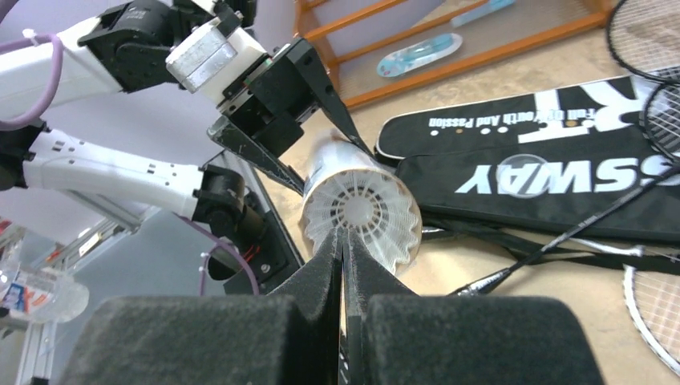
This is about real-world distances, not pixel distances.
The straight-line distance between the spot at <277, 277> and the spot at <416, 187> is 25.5 centimeters.
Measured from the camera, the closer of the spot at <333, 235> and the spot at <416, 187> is the spot at <333, 235>.
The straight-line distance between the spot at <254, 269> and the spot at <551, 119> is 49.8 centimeters.
